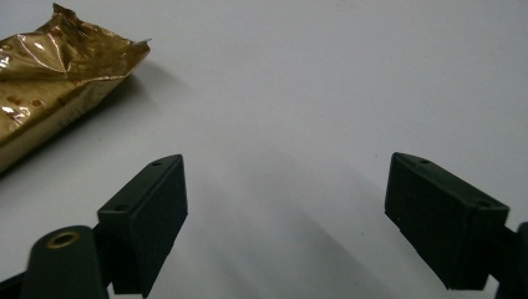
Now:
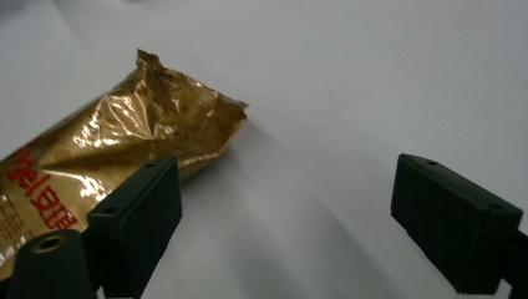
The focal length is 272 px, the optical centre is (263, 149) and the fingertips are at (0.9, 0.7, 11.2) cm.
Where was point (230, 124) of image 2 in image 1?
[136, 57]
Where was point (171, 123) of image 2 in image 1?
[85, 63]
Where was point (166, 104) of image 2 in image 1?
[80, 48]
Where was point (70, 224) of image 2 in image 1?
out of view
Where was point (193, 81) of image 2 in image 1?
[108, 32]
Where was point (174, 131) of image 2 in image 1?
[87, 68]
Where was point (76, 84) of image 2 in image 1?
out of view
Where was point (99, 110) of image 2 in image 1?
[10, 44]
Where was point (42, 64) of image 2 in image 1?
out of view
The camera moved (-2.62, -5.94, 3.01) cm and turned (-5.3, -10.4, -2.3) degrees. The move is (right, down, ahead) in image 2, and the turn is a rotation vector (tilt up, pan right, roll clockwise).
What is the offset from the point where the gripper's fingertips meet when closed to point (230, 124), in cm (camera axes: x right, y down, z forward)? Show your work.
Match in image 1: (136, 57)
Lens distortion: small
Corrected for the turn = (136, 57) rotated by (5.3, 10.4, 2.3) degrees = (193, 31)
Shift in y = 31 - 124 = -93 px
Pixels from centre = 31 - 149 = -118 px
Depth = (focal length · move down - pixels from centre · move ahead) / shift = (272 · (-5.94) - (-118) · 3.01) / (-93) = (-1615.68 - (-355.18)) / (-93) = -1260.5 / (-93) = 13.6 cm
Right of the camera = (x - centre x) · depth / focal length = (230 - 263) · 13.6 / 272 = -1.7 cm
Down from the camera = (y - centre y) · depth / focal length = (124 - 149) · 13.6 / 272 = -1.2 cm
From the fingertips = (right, down, depth) - fingertips = (-1.7, -1.2, 13.6) - (0.9, 0.7, 11.2) = (-2.6, -1.9, 2.4) cm
Between the fingers? no
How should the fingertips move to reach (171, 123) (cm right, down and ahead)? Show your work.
Match in image 1: (85, 63)
Lens distortion: small
Corrected for the turn = (85, 63) rotated by (5.3, 10.4, 2.3) degrees = (148, 38)
Shift in y = 38 - 123 = -85 px
Pixels from centre = 38 - 149 = -111 px
Depth = (focal length · move down - pixels from centre · move ahead) / shift = (272 · (-5.94) - (-111) · 3.01) / (-85) = (-1615.68 - (-334.11)) / (-85) = -1281.57 / (-85) = 15.1 cm
Right of the camera = (x - centre x) · depth / focal length = (171 - 263) · 15.1 / 272 = -5.1 cm
Down from the camera = (y - centre y) · depth / focal length = (123 - 149) · 15.1 / 272 = -1.4 cm
From the fingertips = (right, down, depth) - fingertips = (-5.1, -1.4, 15.1) - (0.9, 0.7, 11.2) = (-6.0, -2.1, 3.9) cm
Between the fingers? no
